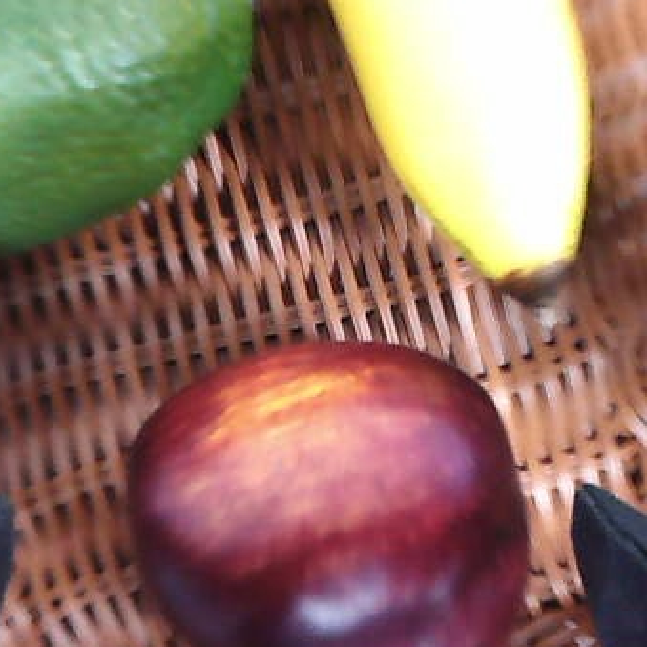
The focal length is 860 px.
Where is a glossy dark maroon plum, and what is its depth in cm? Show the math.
Position in the image: (331, 541)
Edges: (158, 601), (518, 480)
Apparent size = √((518 − 158)² + (601 − 480)²) = 380 px
Actual size ≈ 6.0 cm
Distance = focal length × actual size ÷ apparent size = 860 × 6.0 ÷ 380 = 13.6 cm
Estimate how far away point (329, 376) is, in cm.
13.7
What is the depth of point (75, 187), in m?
0.14
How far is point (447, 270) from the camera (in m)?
0.18
